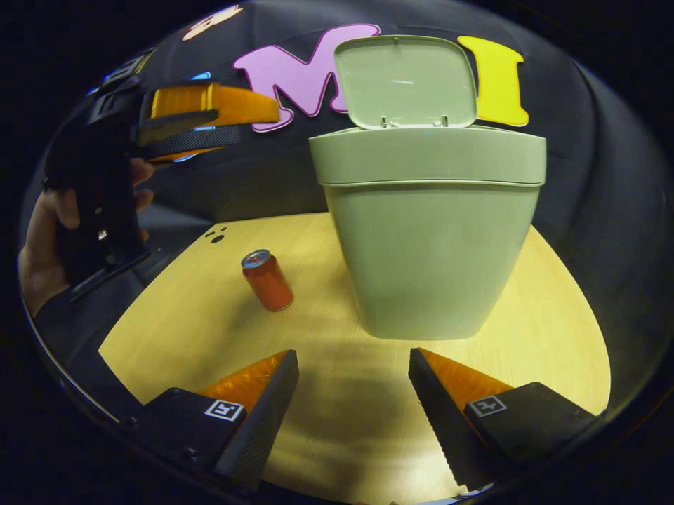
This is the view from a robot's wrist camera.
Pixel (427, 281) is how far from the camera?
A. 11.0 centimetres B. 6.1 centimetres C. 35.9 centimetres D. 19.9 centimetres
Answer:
D
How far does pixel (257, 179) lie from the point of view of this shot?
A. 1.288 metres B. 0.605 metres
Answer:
B
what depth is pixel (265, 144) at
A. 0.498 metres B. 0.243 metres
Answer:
A
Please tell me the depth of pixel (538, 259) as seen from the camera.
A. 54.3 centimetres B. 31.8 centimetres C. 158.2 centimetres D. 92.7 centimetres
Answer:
B
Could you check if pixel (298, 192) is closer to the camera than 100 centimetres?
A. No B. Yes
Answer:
B
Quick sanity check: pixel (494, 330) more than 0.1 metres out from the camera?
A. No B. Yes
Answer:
B
